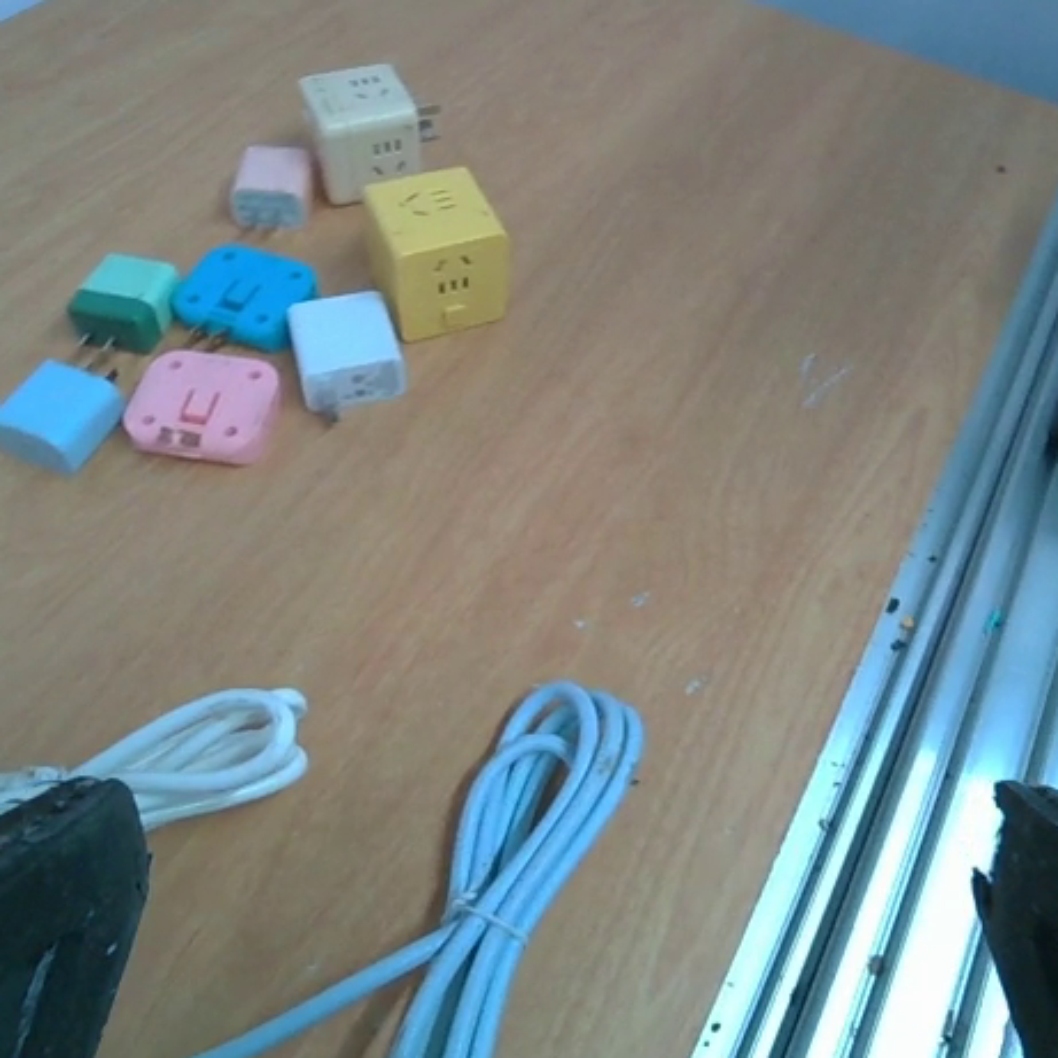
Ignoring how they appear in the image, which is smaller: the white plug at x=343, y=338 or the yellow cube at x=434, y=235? white plug
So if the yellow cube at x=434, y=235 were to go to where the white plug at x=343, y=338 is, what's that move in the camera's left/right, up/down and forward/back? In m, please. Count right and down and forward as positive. -0.045, 0.051, -0.001
